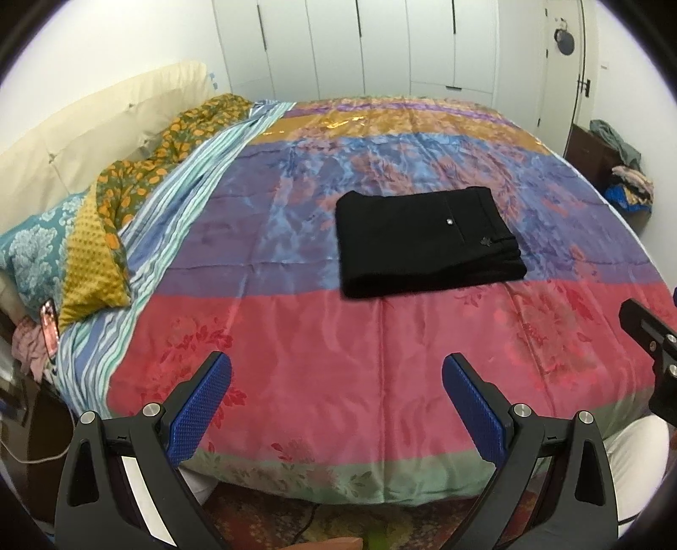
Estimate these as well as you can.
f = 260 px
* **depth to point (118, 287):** 38.6 centimeters
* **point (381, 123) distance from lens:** 88.2 centimeters
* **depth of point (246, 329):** 35.6 centimeters
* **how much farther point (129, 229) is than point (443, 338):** 17.9 centimeters
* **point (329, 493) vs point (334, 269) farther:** Point (334, 269)
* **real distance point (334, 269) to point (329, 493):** 32.5 centimeters
